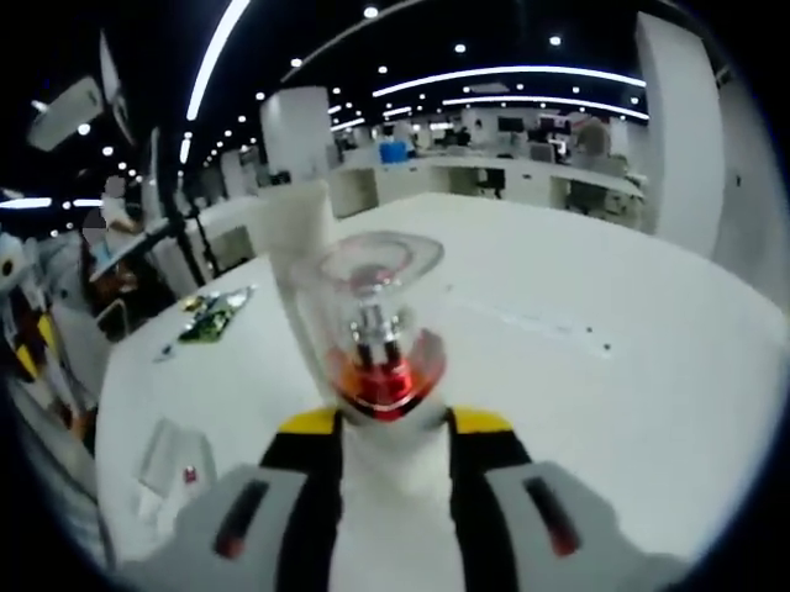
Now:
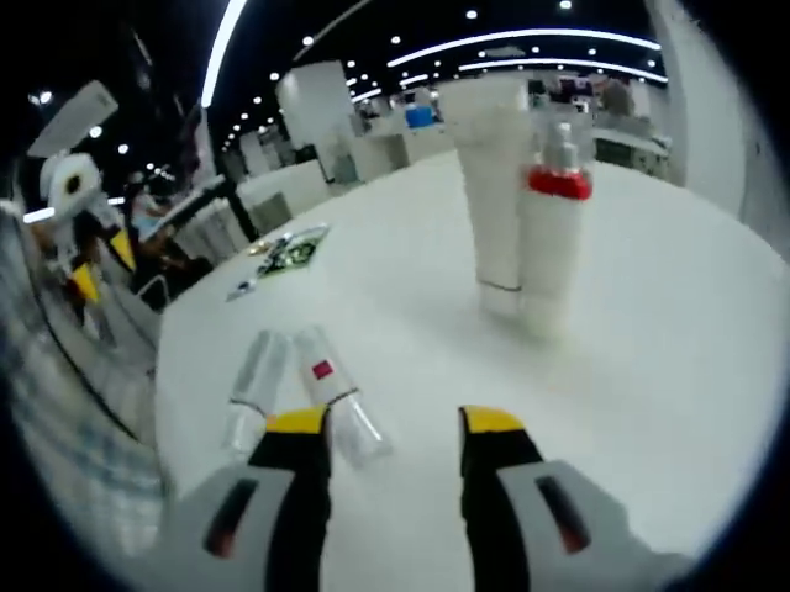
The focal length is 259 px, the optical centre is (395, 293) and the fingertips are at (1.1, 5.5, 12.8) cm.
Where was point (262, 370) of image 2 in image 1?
[157, 458]
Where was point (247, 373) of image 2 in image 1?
[148, 457]
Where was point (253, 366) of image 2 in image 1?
[151, 454]
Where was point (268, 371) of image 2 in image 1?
[163, 459]
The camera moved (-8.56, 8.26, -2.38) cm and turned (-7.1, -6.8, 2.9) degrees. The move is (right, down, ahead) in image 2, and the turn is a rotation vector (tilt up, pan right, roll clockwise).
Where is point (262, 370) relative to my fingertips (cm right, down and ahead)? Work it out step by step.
In image 1: (157, 458)
Lens distortion: too large to triangulate
Depth ≈ 18.8 cm
Right of the camera ≈ -11.0 cm
Down from the camera ≈ 6.4 cm
Offset = (right, down, depth) - fingertips = (-11.0, 6.4, 18.8) - (1.1, 5.5, 12.8) = (-12.1, 0.9, 6.0) cm
Between the fingers? no
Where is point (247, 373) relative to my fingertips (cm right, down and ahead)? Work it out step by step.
In image 1: (148, 457)
Lens distortion: too large to triangulate
Depth ≈ 18.4 cm
Right of the camera ≈ -12.4 cm
Down from the camera ≈ 6.6 cm
Offset = (right, down, depth) - fingertips = (-12.4, 6.6, 18.4) - (1.1, 5.5, 12.8) = (-13.5, 1.1, 5.6) cm
Between the fingers? no
